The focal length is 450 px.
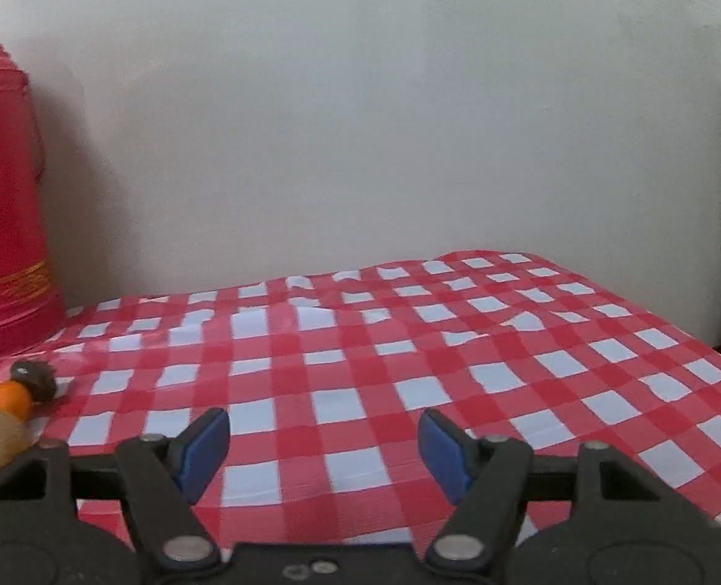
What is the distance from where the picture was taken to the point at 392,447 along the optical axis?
24.9 centimetres

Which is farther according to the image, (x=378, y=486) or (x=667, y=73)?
(x=667, y=73)

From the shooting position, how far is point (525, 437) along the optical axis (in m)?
0.247

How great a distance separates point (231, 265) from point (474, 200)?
31.9cm

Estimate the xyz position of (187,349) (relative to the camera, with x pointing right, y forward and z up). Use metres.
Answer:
(-0.144, 0.363, -0.047)

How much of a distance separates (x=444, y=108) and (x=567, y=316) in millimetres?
299

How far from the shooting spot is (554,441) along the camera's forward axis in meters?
0.239

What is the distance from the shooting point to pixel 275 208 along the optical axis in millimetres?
528

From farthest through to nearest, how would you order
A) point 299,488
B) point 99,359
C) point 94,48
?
1. point 94,48
2. point 99,359
3. point 299,488

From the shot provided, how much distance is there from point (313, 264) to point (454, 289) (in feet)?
0.588

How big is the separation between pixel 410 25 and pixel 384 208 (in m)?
0.235

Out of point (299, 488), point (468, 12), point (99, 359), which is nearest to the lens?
point (299, 488)

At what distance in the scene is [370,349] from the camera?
35.7cm

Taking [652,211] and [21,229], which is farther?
[652,211]

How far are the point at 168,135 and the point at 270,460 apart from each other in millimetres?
397

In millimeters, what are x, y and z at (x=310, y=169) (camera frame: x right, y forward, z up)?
(-57, 524, 145)

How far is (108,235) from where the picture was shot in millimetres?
488

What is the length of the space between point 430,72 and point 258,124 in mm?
219

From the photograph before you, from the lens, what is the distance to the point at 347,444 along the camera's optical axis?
253 millimetres

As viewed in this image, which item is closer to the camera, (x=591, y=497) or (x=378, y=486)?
(x=591, y=497)

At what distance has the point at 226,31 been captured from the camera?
0.450m

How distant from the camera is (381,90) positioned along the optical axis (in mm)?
512

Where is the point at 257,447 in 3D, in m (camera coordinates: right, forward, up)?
(-0.059, 0.251, -0.090)
